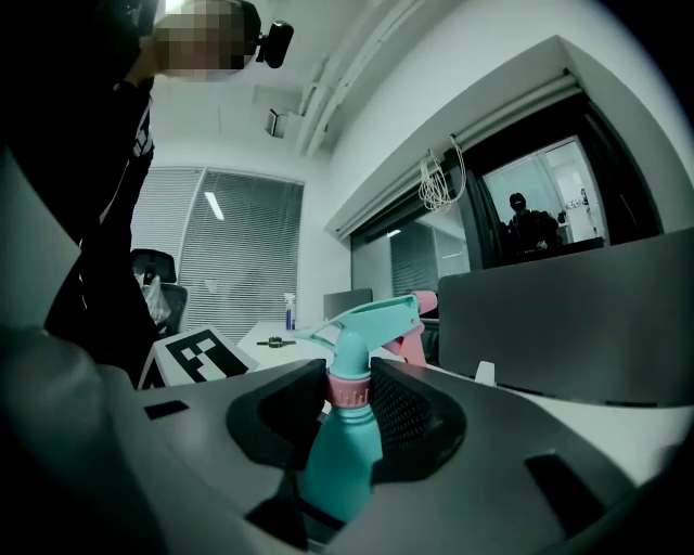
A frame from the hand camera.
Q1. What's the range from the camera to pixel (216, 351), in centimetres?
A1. 10.7 cm

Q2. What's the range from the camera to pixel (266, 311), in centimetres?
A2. 152.0 cm

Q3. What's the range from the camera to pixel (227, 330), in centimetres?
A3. 134.0 cm

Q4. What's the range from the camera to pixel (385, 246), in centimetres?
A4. 160.4 cm

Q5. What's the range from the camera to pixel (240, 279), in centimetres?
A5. 143.3 cm

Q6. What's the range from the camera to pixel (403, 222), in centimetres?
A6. 138.9 cm

